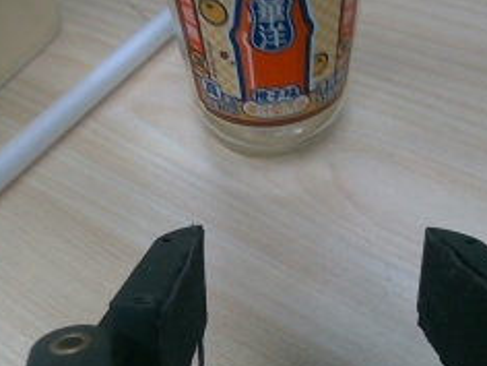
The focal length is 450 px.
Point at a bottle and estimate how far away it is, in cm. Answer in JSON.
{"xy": [267, 29], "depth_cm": 12.3}
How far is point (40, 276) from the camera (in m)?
0.156
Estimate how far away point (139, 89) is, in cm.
19.9
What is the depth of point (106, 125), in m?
0.190
